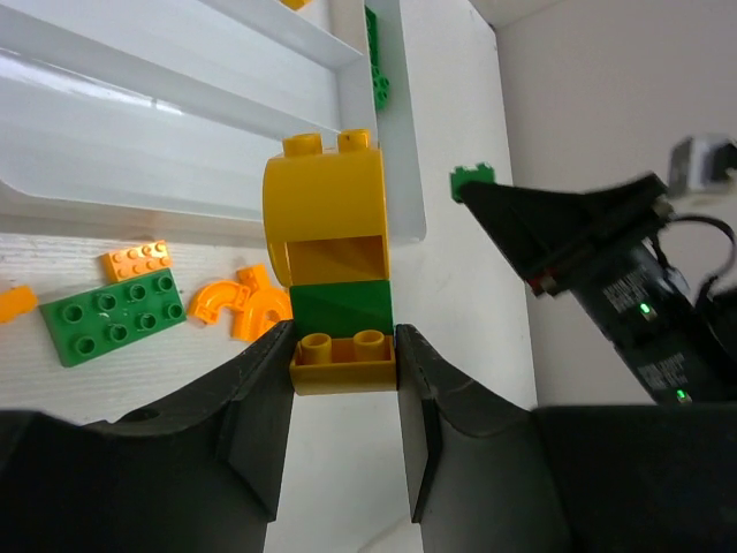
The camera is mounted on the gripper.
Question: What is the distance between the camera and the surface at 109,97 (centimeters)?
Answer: I'd say 24.2 cm.

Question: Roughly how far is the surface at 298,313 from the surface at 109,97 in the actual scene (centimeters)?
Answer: They're about 19.2 cm apart.

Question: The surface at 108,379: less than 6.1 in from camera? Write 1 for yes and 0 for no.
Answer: 0

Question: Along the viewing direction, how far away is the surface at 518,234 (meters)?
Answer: Approximately 0.308 m.

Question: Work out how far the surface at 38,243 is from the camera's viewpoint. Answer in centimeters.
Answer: Its depth is about 21.0 cm.

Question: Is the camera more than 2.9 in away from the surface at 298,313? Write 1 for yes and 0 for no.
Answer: 1

